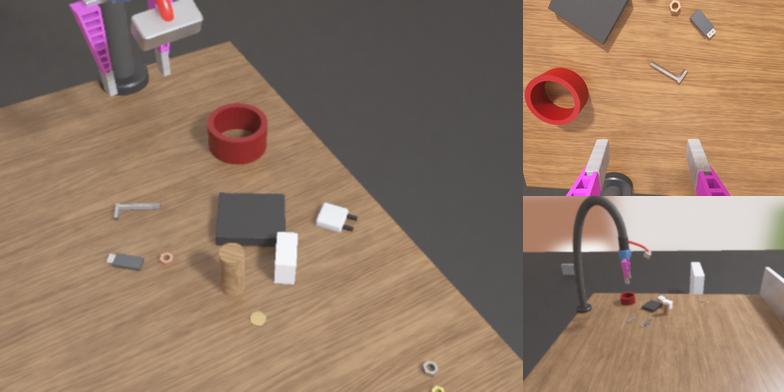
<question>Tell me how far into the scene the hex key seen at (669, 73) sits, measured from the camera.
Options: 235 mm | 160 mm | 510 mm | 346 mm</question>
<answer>346 mm</answer>
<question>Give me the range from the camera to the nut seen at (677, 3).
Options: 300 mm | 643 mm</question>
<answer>300 mm</answer>
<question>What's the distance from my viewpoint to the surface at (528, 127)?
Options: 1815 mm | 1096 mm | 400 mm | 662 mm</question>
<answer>400 mm</answer>
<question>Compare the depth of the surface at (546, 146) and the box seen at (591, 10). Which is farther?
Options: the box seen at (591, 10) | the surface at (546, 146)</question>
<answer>the surface at (546, 146)</answer>
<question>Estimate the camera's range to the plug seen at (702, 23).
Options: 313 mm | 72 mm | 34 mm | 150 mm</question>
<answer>313 mm</answer>
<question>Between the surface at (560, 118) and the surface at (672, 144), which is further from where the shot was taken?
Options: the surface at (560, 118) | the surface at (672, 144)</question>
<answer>the surface at (672, 144)</answer>
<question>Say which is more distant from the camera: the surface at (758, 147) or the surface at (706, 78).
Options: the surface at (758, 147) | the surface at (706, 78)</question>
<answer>the surface at (758, 147)</answer>
